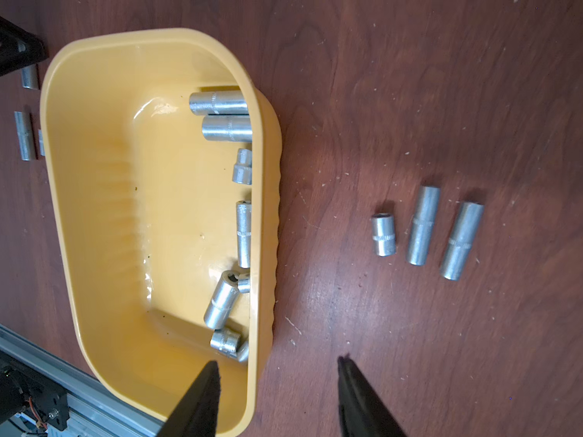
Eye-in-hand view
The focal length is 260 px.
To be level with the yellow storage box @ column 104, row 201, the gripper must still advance 14.0cm.
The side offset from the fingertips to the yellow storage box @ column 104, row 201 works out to 15.1cm to the left.
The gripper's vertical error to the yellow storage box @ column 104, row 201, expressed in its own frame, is 1.0cm up.
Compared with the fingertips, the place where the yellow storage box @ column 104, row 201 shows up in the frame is higher.
